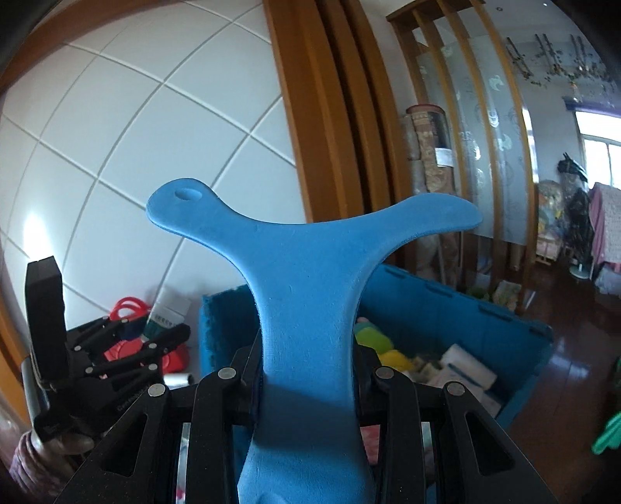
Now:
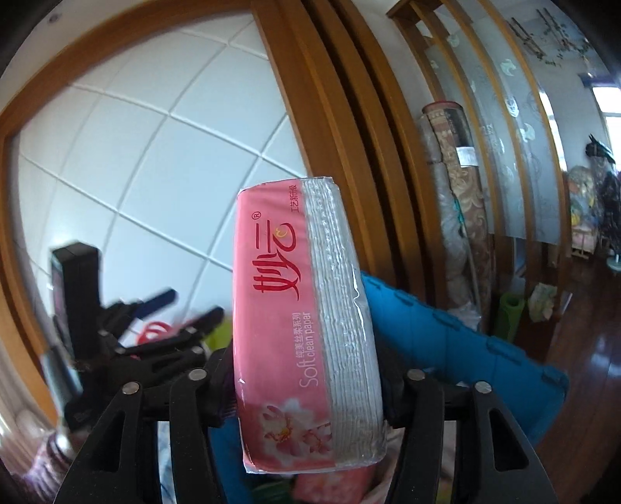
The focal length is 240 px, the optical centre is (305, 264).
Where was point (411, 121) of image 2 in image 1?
[397, 119]
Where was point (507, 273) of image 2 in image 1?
[472, 269]
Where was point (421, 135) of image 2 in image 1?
[404, 132]
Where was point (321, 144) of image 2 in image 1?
[312, 129]
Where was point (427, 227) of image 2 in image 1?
hidden
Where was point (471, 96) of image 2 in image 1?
[455, 104]
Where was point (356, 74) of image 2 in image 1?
[352, 69]
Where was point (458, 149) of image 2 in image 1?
[437, 150]
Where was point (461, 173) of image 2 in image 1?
[437, 172]
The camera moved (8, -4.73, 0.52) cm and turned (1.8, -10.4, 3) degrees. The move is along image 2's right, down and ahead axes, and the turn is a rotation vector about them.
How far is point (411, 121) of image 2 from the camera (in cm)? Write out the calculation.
Same point in image 1: (397, 119)
Lens distortion: too large to triangulate
Depth ≈ 77.1 cm
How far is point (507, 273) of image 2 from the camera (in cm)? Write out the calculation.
Same point in image 1: (472, 269)
Lens distortion: too large to triangulate
Depth ≈ 103.9 cm
